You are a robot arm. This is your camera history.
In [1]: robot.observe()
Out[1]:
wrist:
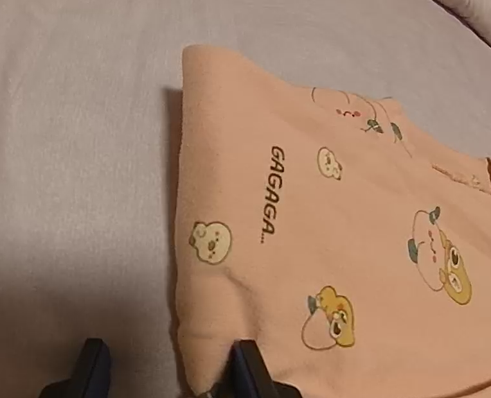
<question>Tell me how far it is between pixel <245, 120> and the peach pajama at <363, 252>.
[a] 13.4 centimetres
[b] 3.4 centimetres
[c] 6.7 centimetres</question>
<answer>[c]</answer>
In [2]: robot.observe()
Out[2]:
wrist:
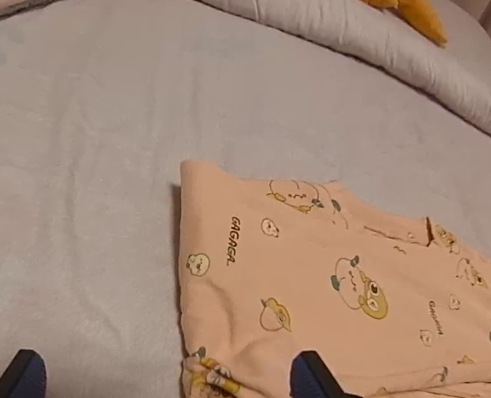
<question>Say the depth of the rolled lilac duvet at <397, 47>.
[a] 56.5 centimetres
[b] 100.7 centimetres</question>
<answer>[a]</answer>
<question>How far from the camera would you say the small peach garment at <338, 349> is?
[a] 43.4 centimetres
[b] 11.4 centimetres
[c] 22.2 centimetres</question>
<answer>[c]</answer>
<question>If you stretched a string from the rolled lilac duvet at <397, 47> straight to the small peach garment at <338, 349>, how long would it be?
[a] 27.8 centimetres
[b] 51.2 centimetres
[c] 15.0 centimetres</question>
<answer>[b]</answer>
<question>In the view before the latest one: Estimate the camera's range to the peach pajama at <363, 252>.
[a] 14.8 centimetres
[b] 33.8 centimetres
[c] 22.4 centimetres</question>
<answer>[a]</answer>
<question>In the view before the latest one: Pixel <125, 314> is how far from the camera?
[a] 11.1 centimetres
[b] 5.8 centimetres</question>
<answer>[a]</answer>
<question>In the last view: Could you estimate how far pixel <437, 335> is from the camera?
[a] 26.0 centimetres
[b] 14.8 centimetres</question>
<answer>[a]</answer>
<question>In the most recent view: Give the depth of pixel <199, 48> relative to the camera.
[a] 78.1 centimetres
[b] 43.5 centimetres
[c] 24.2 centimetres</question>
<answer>[b]</answer>
